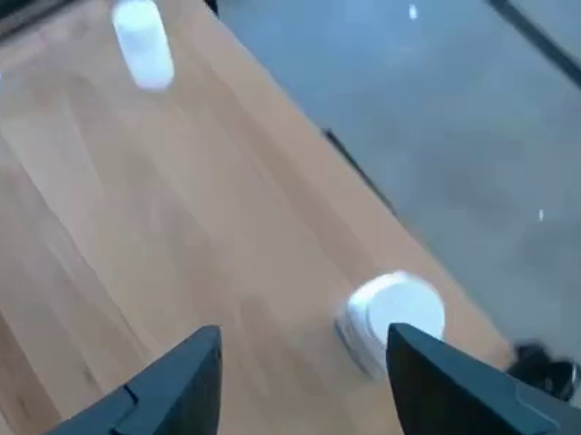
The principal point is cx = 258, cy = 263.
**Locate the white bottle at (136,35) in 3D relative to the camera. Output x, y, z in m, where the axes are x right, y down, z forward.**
(-0.090, -0.157, 0.323)

